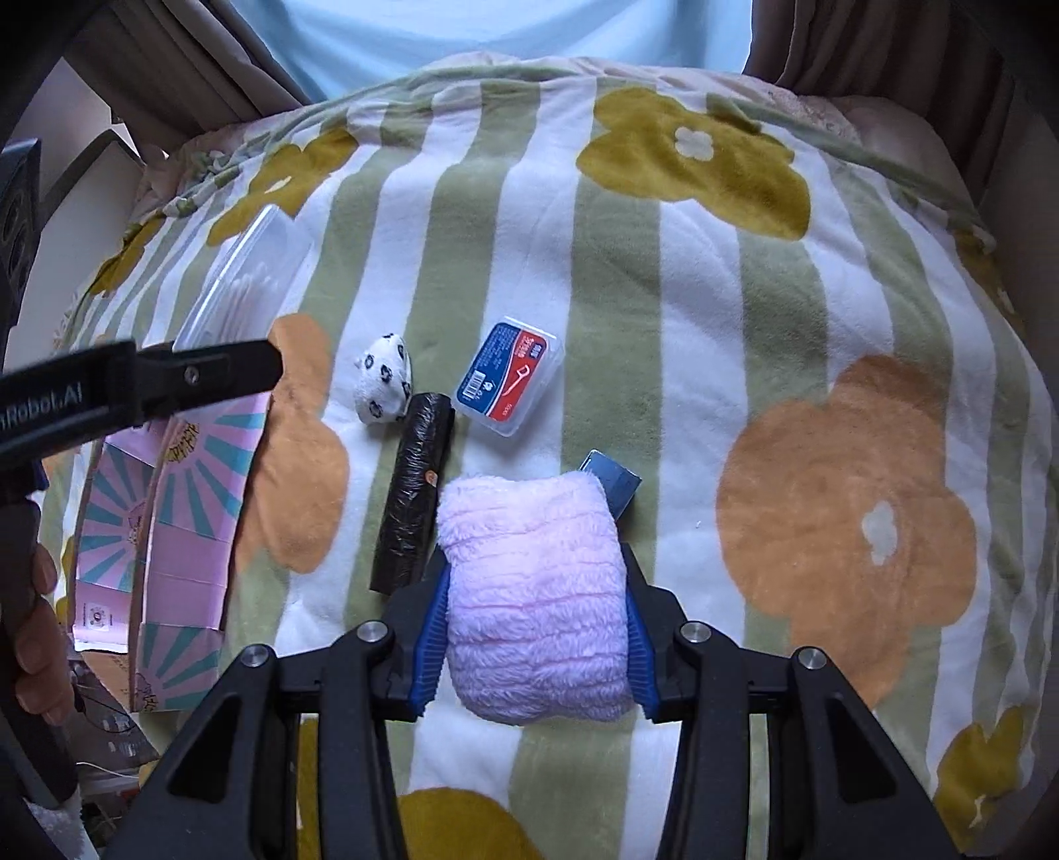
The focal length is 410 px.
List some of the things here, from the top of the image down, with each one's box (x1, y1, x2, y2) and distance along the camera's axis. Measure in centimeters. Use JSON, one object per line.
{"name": "black plastic bag roll", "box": [370, 393, 455, 595], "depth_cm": 26.1}
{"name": "small blue box", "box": [579, 449, 641, 521], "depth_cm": 24.7}

